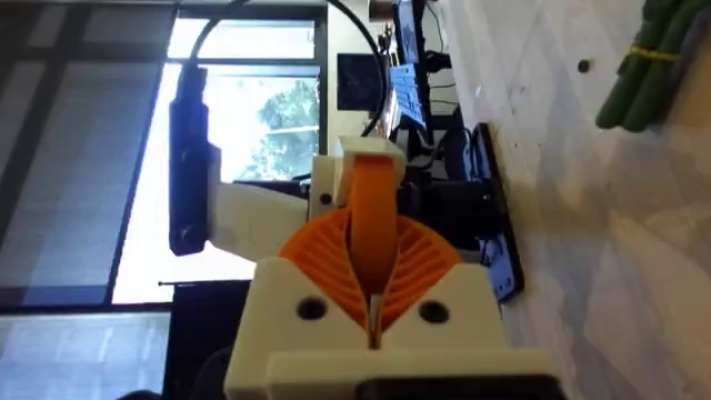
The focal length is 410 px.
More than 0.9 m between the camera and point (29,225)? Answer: yes
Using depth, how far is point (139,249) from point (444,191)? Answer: Roughly 2.28 m in a straight line.
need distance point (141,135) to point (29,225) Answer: About 0.78 m apart.
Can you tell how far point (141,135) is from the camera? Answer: Roughly 2.52 m from the viewpoint.
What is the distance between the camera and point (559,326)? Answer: I'd estimate 0.32 m.
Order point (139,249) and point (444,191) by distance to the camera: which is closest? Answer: I'd say point (444,191).
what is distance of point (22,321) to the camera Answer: That's 2.05 m.
